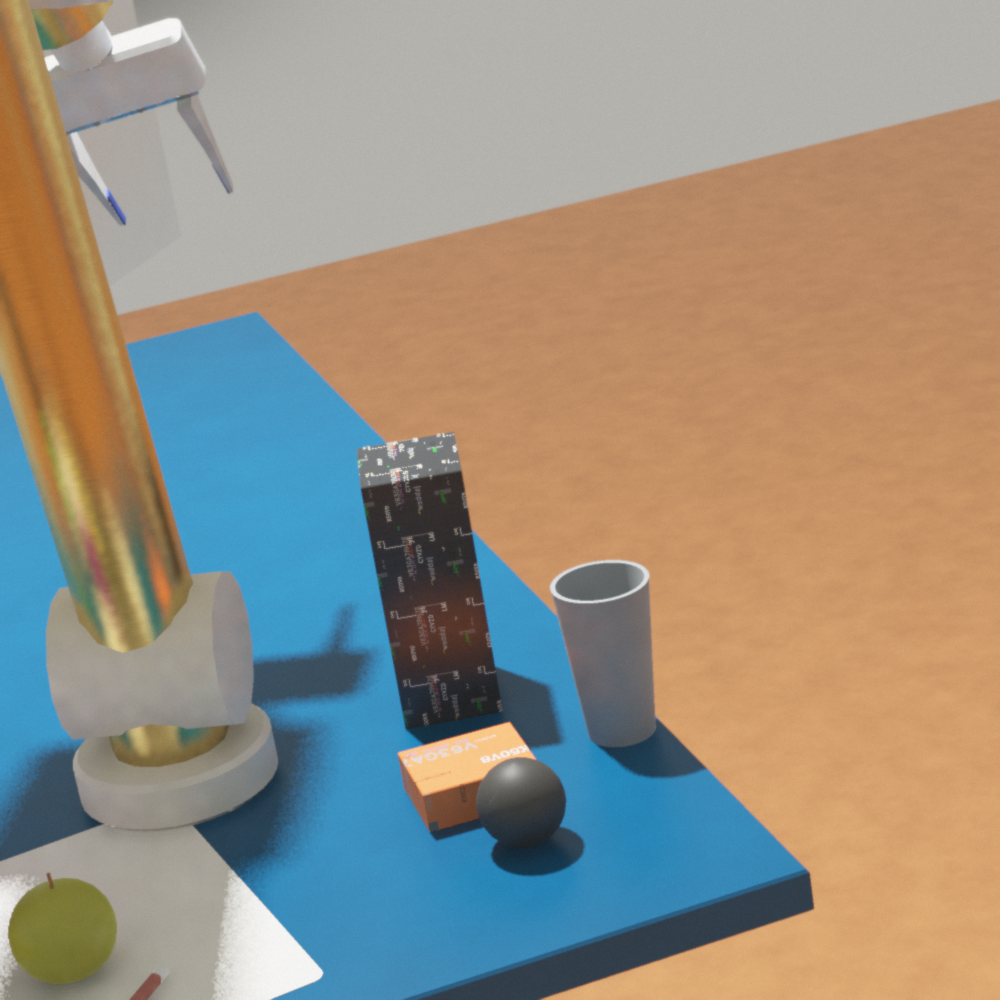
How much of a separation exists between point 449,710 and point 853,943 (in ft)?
4.91

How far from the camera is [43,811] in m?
1.75

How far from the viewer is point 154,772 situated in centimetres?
170.5

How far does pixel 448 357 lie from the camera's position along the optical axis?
5472 millimetres

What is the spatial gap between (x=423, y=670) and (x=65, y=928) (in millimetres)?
358

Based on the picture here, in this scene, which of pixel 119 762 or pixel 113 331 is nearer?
pixel 113 331

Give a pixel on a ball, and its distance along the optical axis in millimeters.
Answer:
(521, 802), 1576 millimeters

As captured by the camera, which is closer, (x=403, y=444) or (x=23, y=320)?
(x=23, y=320)

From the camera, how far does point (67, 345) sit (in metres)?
1.55

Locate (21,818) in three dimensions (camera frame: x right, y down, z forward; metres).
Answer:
(-0.329, 0.219, 1.750)

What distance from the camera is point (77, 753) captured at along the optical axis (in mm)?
1751

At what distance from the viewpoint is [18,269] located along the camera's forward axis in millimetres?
1522

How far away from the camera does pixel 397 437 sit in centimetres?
506.2

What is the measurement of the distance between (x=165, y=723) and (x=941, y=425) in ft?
10.40

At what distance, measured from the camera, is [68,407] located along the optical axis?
1.57 m

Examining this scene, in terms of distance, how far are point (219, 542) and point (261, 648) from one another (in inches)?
9.22

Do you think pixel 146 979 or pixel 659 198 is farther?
pixel 659 198

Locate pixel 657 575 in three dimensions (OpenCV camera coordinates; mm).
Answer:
(263, 126, 4255)
